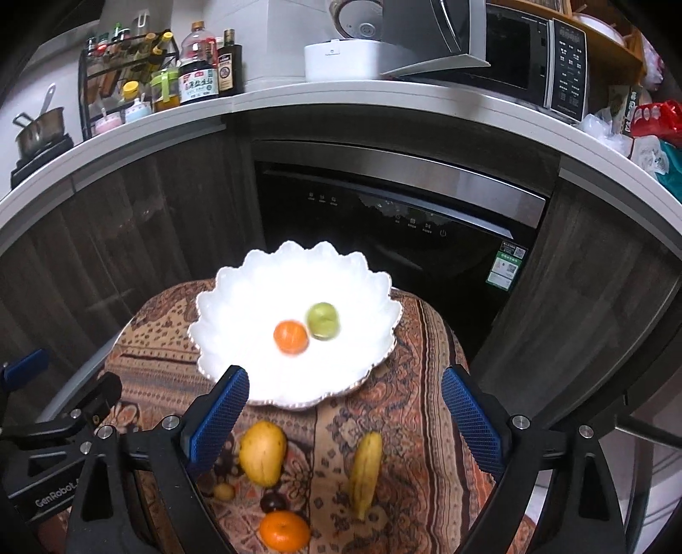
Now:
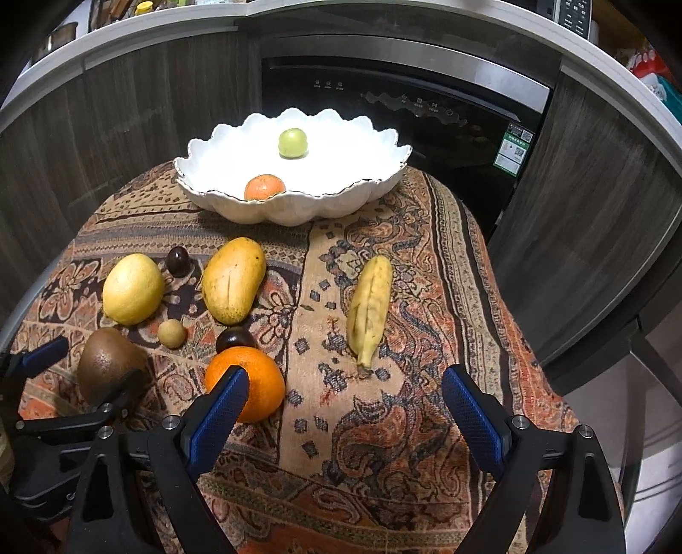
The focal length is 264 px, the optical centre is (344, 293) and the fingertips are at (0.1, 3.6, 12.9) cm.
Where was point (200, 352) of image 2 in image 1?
[247, 504]
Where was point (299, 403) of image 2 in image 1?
[319, 537]
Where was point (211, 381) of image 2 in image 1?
[266, 536]
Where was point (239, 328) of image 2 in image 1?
[273, 490]
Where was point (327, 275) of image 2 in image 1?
[333, 444]
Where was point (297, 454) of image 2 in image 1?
out of view
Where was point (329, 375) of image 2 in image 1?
[338, 521]
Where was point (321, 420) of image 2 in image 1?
[334, 545]
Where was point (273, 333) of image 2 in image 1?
[297, 492]
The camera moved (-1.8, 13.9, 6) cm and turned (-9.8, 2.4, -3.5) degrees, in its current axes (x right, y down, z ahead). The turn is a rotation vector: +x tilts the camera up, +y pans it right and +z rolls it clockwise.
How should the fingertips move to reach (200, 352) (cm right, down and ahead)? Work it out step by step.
In image 1: (247, 504)
Lens distortion: too large to triangulate
Depth by eye ≈ 17.3 cm
Right of the camera ≈ -10.8 cm
Down from the camera ≈ 4.4 cm
Offset = (right, down, depth) − fingertips = (-10.8, 4.4, 17.3) − (0.1, 3.6, 12.9) = (-10.9, 0.8, 4.4) cm
If I closed now, would that point be between the fingertips? no
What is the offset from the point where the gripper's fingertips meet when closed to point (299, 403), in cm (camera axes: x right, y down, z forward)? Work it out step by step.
In image 1: (319, 537)
Lens distortion: too large to triangulate
Depth by eye ≈ 15.7 cm
Right of the camera ≈ -2.9 cm
Down from the camera ≈ 7.0 cm
Offset = (right, down, depth) − fingertips = (-2.9, 7.0, 15.7) − (0.1, 3.6, 12.9) = (-3.0, 3.4, 2.8) cm
If I closed now, would that point be between the fingertips? no
